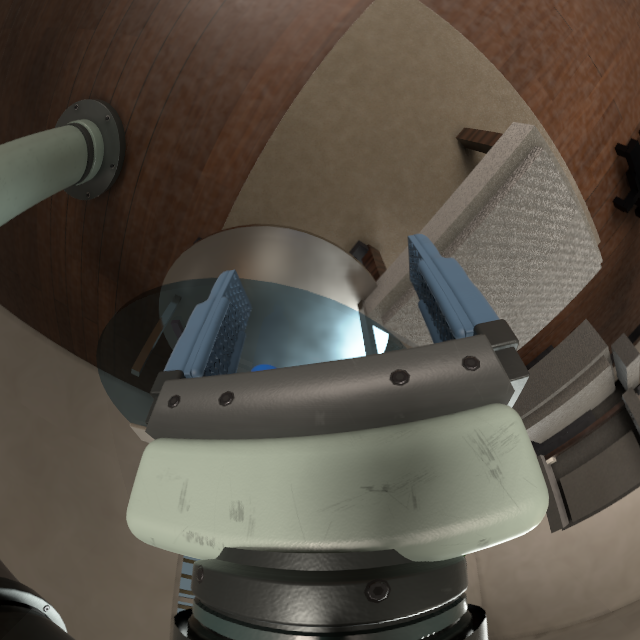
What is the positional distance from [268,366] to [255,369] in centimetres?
2.6

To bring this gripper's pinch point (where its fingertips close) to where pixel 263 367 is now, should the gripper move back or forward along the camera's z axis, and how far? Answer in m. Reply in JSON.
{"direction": "forward", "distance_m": 0.369}

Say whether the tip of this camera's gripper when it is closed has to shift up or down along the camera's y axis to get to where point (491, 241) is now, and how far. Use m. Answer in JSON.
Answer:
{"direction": "up", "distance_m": 0.179}

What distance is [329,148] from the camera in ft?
2.868

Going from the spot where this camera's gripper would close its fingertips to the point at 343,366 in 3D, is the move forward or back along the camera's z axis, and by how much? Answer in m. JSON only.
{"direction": "back", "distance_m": 0.084}

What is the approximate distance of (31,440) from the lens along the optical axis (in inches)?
40.55

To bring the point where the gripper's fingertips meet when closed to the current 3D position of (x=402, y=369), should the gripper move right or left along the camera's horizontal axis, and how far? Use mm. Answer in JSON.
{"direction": "right", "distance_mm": 17}

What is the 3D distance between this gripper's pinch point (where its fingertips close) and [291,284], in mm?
699

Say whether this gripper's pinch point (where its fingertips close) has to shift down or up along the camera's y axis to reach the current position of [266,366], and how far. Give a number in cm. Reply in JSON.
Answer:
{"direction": "down", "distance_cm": 11.6}

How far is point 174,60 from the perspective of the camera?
603mm

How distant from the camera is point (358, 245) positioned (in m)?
1.090

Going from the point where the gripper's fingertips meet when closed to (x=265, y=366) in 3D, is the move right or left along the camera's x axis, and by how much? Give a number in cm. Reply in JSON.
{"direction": "left", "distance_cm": 10.7}

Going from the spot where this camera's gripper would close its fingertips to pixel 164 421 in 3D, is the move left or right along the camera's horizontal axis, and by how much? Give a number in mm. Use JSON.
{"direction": "left", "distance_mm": 44}

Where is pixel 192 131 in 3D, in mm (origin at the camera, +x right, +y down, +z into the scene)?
(-484, -715, 809)

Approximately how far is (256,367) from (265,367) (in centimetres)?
1.9

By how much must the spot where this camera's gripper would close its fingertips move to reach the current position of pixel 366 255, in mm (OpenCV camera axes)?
(186, -234, 942)

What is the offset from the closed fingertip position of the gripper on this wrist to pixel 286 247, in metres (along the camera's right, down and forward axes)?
(-0.096, -0.178, 0.608)

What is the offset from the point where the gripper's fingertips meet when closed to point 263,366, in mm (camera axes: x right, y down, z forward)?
(-111, 116, 371)

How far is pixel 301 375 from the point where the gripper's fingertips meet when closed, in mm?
93
